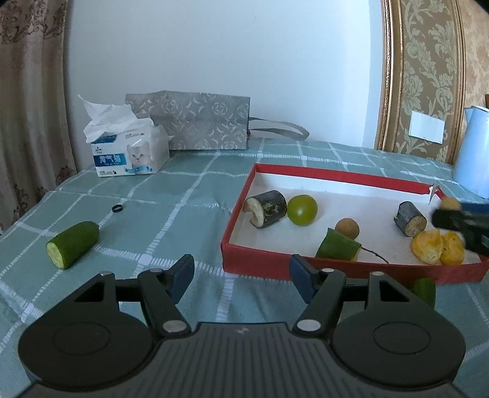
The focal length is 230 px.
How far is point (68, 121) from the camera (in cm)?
79.7
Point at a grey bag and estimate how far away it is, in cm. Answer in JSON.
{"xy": [199, 122], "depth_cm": 47.1}
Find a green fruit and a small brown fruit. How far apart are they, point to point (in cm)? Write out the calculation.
Green fruit: pixel (303, 210), depth ≈ 23.9 cm
Small brown fruit: pixel (347, 228), depth ≈ 21.8 cm
Offset in the image plane ≈ 4.7 cm
Depth offset = 23.9 - 21.8 = 2.1 cm
Straight-line distance = √(offset in the image plane² + depth offset²) = √(4.7² + 2.1²) = 5.1 cm
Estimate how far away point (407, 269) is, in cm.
15.6
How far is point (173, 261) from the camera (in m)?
0.21
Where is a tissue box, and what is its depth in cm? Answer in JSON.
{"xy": [128, 153], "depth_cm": 36.1}
